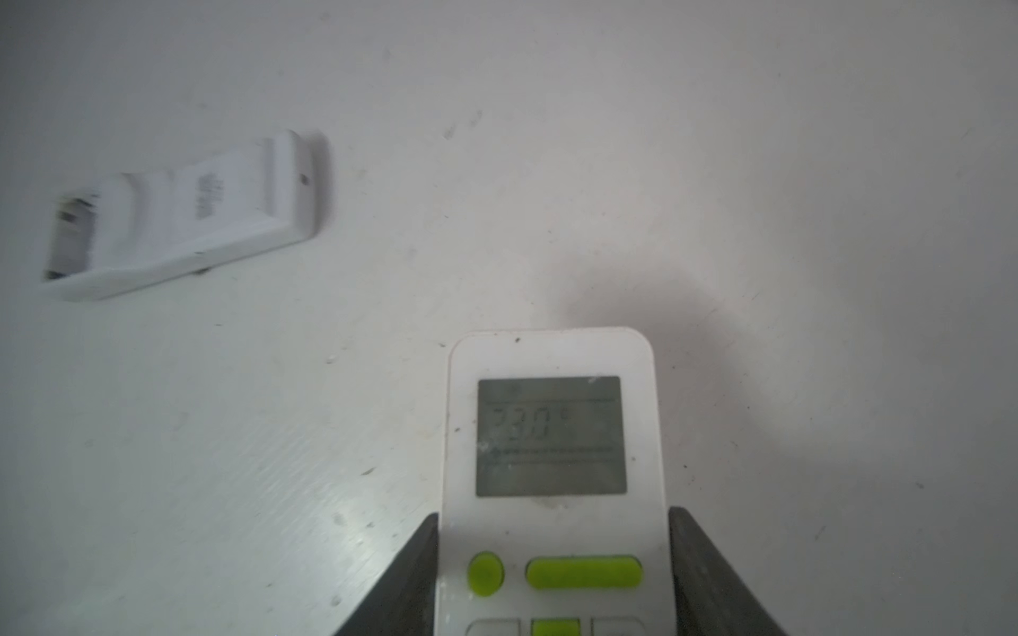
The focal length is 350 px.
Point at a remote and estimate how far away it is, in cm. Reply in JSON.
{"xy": [550, 435], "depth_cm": 8.5}
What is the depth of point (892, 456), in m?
0.131
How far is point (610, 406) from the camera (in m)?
0.087
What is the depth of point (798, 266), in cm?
15.1
